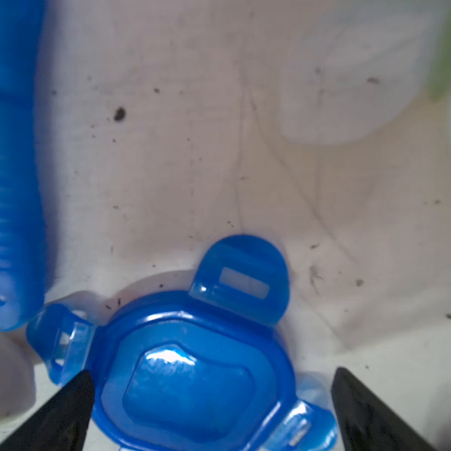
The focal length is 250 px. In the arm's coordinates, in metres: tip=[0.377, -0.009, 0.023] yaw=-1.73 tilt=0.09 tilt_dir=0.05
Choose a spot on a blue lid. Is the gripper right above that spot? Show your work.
Blue lid: at (186, 360)
Spot straight below the gripper: (213, 362)
Gap right in the picture: about -0.010 m
Gap up in the picture: about 0.000 m
Picture right, in the arm's axes = (cos(yaw), sin(yaw)) = (cos(-1.73), sin(-1.73)) = (-0.159, -0.987)
Picture up, in the arm's axes = (-sin(yaw), cos(yaw)) = (0.987, -0.159)
Move = gap right * picture right + gap up * picture up = -0.010 * (-0.159, -0.987) + 0.000 * (0.987, -0.159) = (0.002, 0.010) m
Target = tip + move = (0.377, -0.009) + (0.002, 0.010) = (0.379, 0.001) m
Distance to move = sqrt(0.002^2 + 0.010^2) = 0.010 m
Lined up (within 0.02 m)? 0.010 < 0.02, so yes
